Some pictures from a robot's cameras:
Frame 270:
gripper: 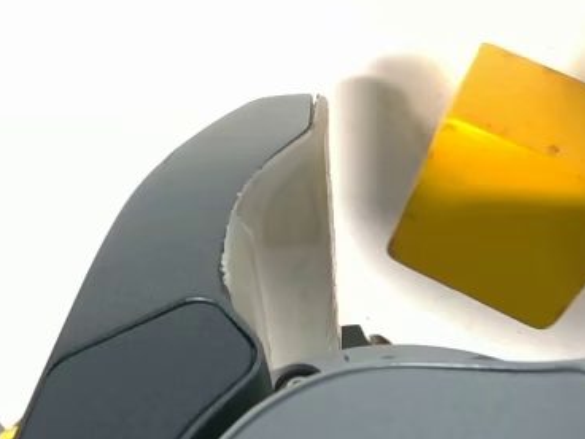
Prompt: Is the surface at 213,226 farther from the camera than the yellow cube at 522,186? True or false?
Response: false

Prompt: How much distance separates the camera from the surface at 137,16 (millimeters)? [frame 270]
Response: Maybe 183 millimetres.

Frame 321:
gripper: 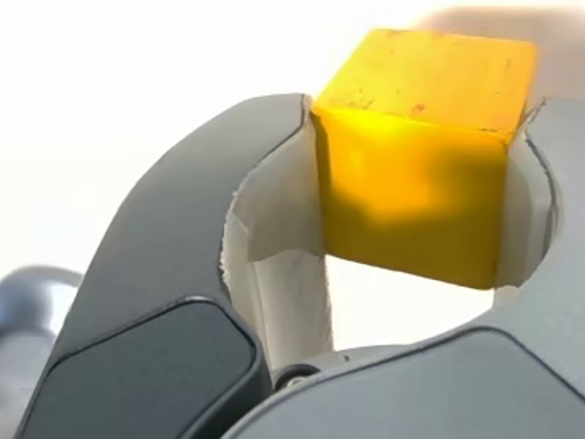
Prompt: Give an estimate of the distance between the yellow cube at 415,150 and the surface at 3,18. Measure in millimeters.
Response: Close to 192 millimetres.

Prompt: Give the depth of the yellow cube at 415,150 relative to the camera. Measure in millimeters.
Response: Close to 106 millimetres.

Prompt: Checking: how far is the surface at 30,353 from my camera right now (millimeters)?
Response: 303 millimetres, roughly.

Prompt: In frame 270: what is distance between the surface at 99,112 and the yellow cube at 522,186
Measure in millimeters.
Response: roughly 150 millimetres

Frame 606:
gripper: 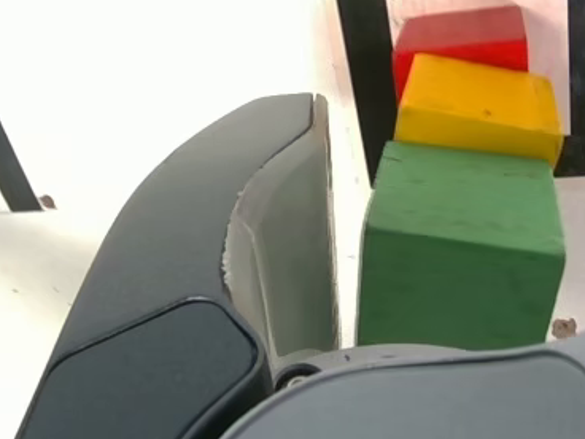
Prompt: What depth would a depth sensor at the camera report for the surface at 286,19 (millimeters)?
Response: Around 229 millimetres.

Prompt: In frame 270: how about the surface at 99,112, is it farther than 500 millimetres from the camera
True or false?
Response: false

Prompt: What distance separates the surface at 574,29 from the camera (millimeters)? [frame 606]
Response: Maybe 204 millimetres.

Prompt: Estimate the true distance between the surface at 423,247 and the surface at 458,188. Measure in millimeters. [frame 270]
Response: Around 18 millimetres, point to point.

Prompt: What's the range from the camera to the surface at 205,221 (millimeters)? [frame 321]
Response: That's 87 millimetres.

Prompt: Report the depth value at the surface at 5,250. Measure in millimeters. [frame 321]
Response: It's about 320 millimetres away.

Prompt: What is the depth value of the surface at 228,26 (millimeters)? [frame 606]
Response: Roughly 237 millimetres.

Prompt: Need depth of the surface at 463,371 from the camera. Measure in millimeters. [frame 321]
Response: I'd estimate 60 millimetres.

